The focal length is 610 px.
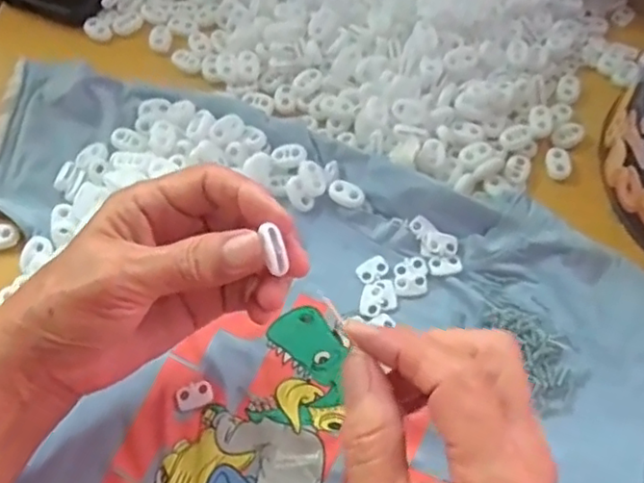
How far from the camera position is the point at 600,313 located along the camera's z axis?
345 mm

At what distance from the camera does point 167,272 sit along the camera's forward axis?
0.255 metres

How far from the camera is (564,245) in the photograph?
0.352 m

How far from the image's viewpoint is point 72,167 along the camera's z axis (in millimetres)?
378

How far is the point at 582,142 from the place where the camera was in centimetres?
40.5

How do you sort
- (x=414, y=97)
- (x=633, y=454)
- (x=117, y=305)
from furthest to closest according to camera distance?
(x=414, y=97), (x=633, y=454), (x=117, y=305)

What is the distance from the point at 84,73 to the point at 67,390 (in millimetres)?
218

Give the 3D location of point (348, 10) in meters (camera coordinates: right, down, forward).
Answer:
(0.018, -0.157, 0.415)

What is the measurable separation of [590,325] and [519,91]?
0.519 ft

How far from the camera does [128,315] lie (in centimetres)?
25.9

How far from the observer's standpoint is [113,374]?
0.285 m

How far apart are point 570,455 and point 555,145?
0.633ft

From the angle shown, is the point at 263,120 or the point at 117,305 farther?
the point at 263,120

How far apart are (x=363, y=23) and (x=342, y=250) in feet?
0.530

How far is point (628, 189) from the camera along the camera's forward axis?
35.9 cm

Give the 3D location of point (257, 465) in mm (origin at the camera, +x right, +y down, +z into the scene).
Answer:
(-33, 113, 310)

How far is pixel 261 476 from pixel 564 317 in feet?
0.613

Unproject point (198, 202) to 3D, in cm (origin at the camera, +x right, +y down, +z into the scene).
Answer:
(-5.5, -1.7, 27.2)

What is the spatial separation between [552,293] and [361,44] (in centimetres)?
20.4

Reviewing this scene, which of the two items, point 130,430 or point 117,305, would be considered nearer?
point 117,305

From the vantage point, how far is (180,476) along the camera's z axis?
0.307 metres

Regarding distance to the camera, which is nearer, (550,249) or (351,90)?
(550,249)

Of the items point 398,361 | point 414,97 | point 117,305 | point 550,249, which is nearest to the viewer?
point 398,361
